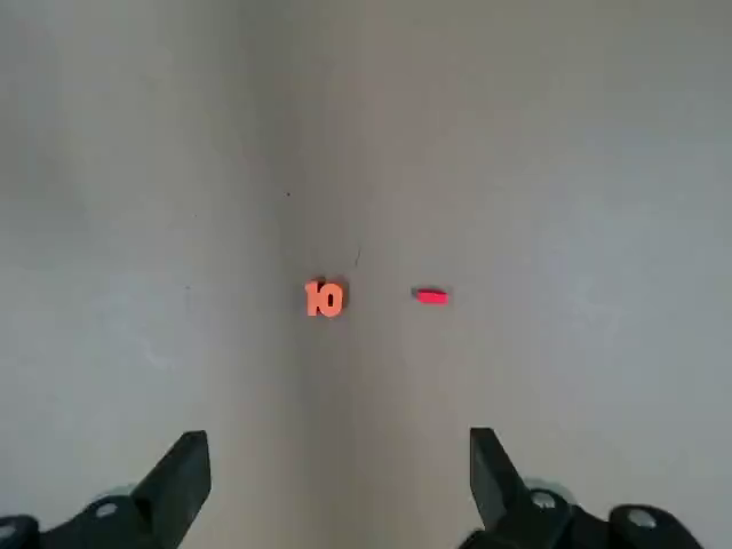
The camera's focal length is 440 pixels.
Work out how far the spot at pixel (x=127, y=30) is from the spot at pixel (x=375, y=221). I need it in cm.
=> around 30.9 cm
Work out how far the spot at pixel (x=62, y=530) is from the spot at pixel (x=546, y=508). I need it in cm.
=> around 10.6 cm
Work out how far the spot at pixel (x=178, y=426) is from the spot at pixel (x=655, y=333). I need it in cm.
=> around 55.8 cm
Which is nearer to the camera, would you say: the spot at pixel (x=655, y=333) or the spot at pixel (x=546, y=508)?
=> the spot at pixel (x=546, y=508)
